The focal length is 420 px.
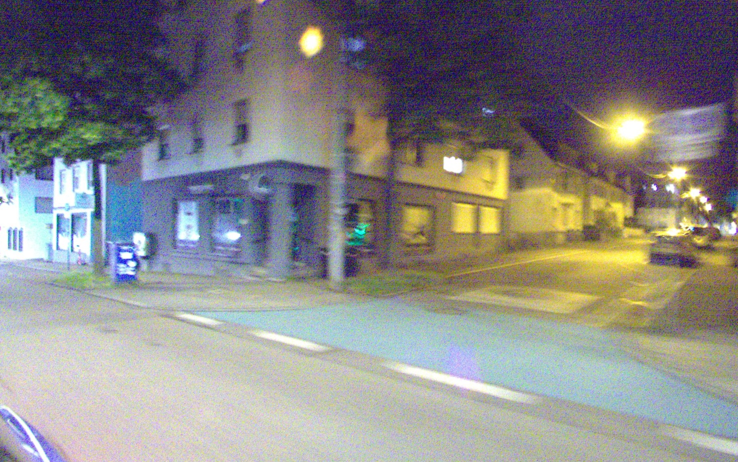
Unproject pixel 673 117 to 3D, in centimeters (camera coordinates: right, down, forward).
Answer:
(514, -186, 710)

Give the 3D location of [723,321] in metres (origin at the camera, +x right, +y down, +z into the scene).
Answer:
(6.57, 1.63, 7.79)

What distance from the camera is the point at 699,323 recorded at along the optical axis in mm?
7577

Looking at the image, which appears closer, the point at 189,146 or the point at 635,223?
the point at 189,146

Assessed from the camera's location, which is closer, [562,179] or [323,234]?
[323,234]

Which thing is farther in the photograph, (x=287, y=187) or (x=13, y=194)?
(x=13, y=194)

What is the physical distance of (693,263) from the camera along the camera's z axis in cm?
2091

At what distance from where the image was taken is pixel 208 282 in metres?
14.0

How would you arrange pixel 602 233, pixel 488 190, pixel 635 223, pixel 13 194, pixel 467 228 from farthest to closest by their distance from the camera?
pixel 635 223
pixel 602 233
pixel 13 194
pixel 488 190
pixel 467 228

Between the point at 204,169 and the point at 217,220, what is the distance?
6.84 ft

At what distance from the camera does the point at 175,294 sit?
11.5 meters

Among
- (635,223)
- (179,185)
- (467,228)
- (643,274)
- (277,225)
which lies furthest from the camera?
(635,223)

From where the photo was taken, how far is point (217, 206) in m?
15.8

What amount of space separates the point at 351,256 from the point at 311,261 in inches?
57.8

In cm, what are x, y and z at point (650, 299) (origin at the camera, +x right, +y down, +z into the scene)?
(717, 171, 1072)

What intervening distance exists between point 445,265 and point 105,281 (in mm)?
13570

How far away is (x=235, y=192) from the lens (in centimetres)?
1488

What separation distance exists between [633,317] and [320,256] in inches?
365

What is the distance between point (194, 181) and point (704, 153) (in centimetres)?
1576

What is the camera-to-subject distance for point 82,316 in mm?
8514

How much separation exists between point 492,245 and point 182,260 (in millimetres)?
17114

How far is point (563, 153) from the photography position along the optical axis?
41048 millimetres

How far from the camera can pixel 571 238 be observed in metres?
37.4
